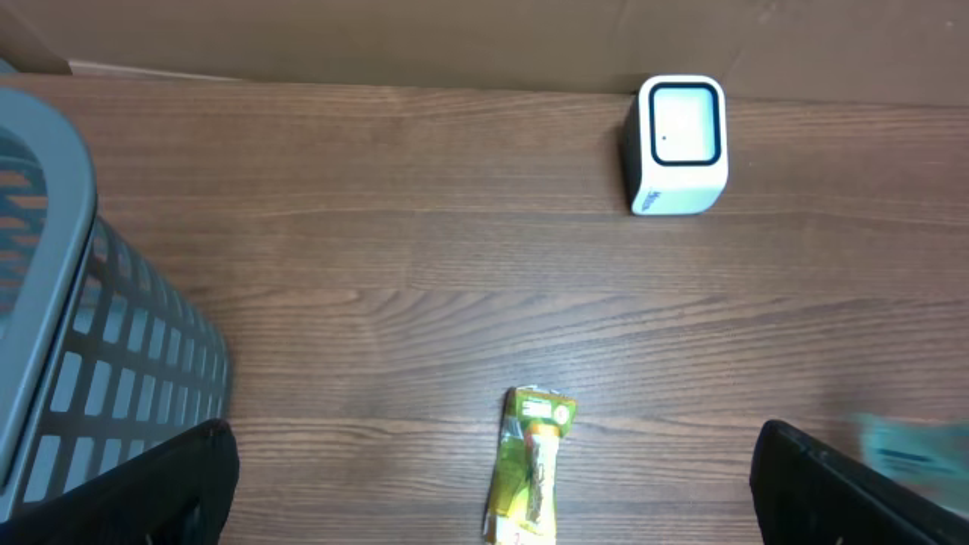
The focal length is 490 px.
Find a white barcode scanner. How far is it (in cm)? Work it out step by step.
Position in the image: (674, 130)
Edge pixels: (675, 76), (675, 214)
Span in the image = 214 − 76 = 138 px
Real span ≈ 13.8 cm
Distance = focal length × real span / span in the image = 490 × 13.8 / 138 = 49.0 cm
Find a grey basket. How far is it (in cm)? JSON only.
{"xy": [115, 373], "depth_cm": 25.9}
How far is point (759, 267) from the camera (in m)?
0.521
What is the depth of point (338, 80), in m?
0.591
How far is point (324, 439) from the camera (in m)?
0.437
